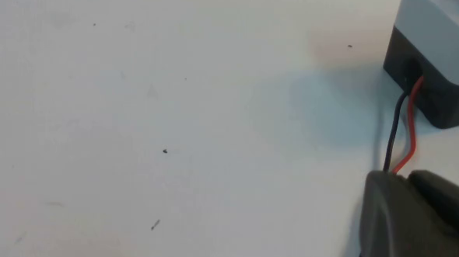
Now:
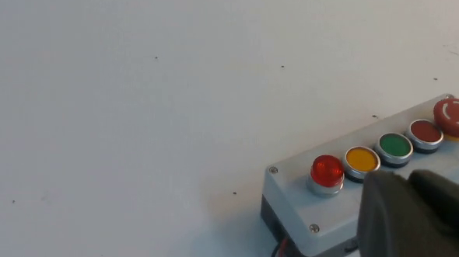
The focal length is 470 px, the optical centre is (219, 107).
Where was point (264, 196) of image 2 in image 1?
[396, 29]
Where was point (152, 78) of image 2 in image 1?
out of view
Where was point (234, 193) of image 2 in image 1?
[349, 46]
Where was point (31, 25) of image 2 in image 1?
out of view
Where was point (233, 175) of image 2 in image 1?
[348, 31]
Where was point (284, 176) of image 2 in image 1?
out of view
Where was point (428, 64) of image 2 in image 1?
out of view
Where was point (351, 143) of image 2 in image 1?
out of view
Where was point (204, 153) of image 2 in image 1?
[313, 11]
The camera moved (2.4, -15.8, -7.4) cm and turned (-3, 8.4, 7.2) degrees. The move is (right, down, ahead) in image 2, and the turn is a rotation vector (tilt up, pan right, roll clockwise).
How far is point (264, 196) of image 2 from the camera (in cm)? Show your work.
In image 1: (396, 29)
Lens distortion: small
With the camera's turn undone = (396, 29) rotated by (3, -8.4, -7.2) degrees = (310, -10)
Shift in y = -10 - 196 = -206 px
Pixels from centre = -10 - 107 = -117 px
Depth = (focal length * move down - pixels from centre * move ahead) / shift = (470 * (-15.8) - (-117) * (-7.4)) / (-206) = (-7426 - 865.8) / (-206) = -8291.8 / (-206) = 40.3 cm
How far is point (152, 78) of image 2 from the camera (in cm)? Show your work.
In image 1: out of view, so can't triangulate
Estimated depth ≈ 56.6 cm
